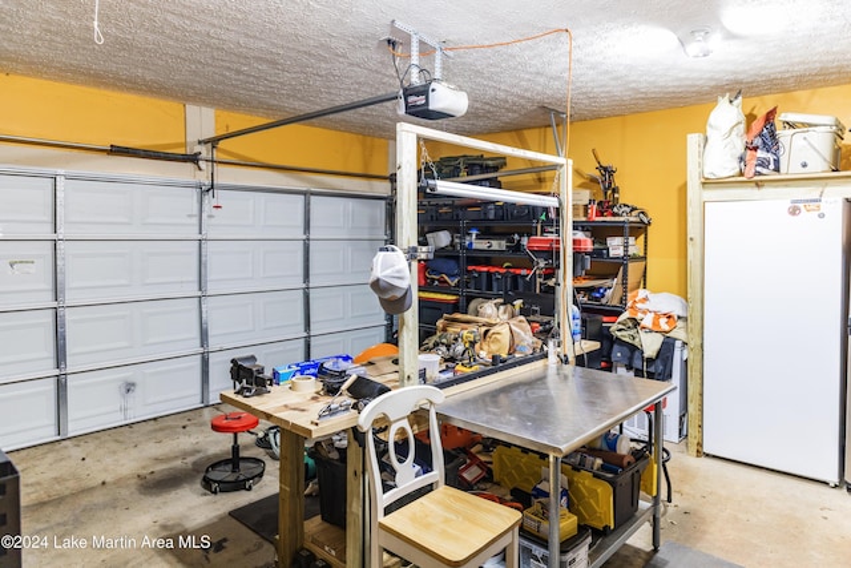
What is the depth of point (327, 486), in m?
2.564
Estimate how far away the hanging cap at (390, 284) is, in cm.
226.2
